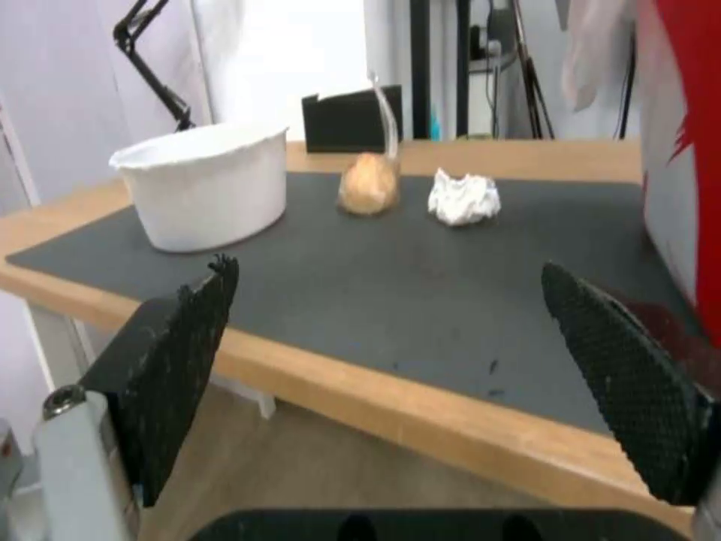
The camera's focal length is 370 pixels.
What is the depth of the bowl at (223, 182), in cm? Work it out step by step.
Physical size ≈ 19.1 cm
Edge pixels: (134, 203), (285, 169)
Apparent size = sqrt((285 - 134)^2 + (203 - 169)^2) = 155 px
Distance from the camera = focal length * physical size / apparent size = 370 * 19.1 / 155 = 45.6 cm
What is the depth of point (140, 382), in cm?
8.0
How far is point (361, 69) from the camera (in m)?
0.912
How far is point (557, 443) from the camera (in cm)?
20.7
